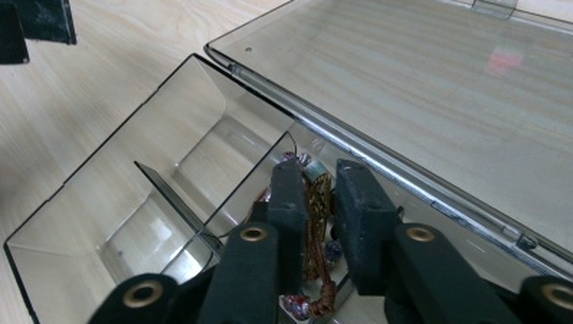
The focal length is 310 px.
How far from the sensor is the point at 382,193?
0.078 meters

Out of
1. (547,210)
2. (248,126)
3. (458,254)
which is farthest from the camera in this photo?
(248,126)

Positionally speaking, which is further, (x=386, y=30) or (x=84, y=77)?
(x=84, y=77)

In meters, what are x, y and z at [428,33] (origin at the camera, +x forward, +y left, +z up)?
(0.172, -0.079, 0.071)

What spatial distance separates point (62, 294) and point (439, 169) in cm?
17.8

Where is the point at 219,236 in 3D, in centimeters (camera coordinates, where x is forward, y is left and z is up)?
(15.5, 3.3, -3.7)

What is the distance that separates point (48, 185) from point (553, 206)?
28.4 centimetres

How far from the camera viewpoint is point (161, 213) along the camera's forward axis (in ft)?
0.569

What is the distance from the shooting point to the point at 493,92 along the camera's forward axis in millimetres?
146

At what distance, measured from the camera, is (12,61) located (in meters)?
0.126

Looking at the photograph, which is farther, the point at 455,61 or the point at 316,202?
the point at 455,61

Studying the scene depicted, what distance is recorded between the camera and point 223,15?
23.7 centimetres

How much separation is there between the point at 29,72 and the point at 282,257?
13.31 inches

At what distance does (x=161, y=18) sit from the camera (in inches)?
10.33

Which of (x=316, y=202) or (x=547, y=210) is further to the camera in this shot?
(x=547, y=210)

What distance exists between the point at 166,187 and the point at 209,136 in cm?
4.1

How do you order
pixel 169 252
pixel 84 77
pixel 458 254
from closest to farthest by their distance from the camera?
pixel 458 254, pixel 169 252, pixel 84 77

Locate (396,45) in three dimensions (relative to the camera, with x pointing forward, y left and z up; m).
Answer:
(0.175, -0.062, 0.066)

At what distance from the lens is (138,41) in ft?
0.847

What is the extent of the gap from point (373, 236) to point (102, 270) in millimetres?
160

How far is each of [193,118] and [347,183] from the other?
117mm

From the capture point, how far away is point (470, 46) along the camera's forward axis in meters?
0.161

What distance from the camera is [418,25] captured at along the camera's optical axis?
177 mm
